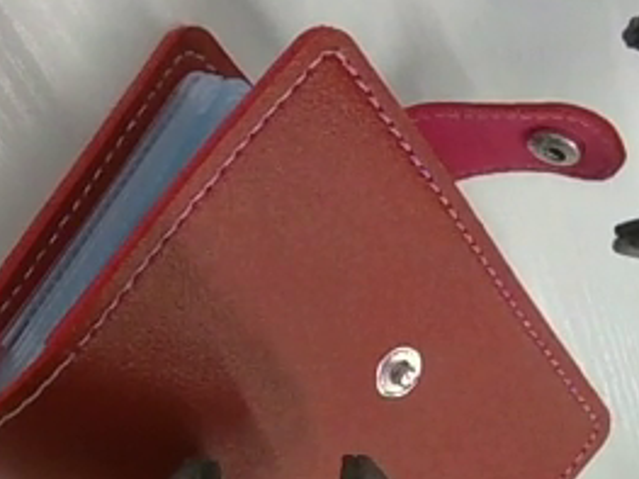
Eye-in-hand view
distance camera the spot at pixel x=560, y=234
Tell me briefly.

Around 24.9 centimetres.

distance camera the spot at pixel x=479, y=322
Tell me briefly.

Around 17.2 centimetres.

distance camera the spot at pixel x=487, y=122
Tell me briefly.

Around 18.0 centimetres.

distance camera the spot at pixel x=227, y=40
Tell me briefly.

Around 17.3 centimetres.

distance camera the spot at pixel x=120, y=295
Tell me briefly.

Around 13.3 centimetres.

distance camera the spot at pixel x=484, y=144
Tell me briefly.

Around 18.3 centimetres.

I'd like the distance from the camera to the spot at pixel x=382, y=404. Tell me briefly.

Somewhere near 16.5 centimetres.

